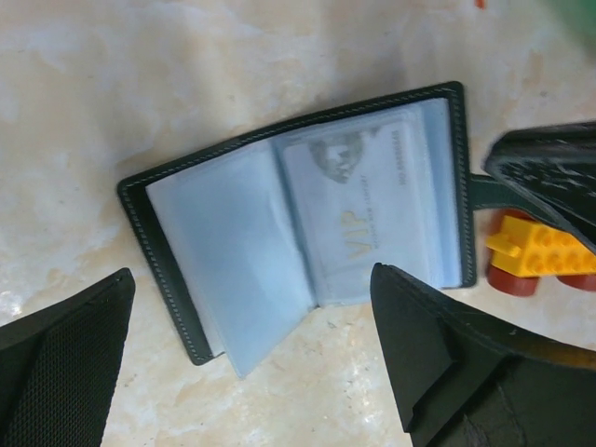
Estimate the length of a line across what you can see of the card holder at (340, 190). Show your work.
True size: about 14.7 cm
Edge pixels: (159, 286), (468, 169)
Size in pixels = sqrt((468 - 159)^2 + (286 - 169)^2) = 330 px
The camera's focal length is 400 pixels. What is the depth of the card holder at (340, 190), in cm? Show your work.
Depth = focal length * true size / size in pixels = 400 * 14.7 / 330 = 17.8 cm
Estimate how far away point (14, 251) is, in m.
0.170
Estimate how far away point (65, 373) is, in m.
0.094
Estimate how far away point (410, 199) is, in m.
0.182
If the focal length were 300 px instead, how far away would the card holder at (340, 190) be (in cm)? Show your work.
Depth = focal length * true size / size in pixels = 300 * 14.7 / 330 = 13.4 cm
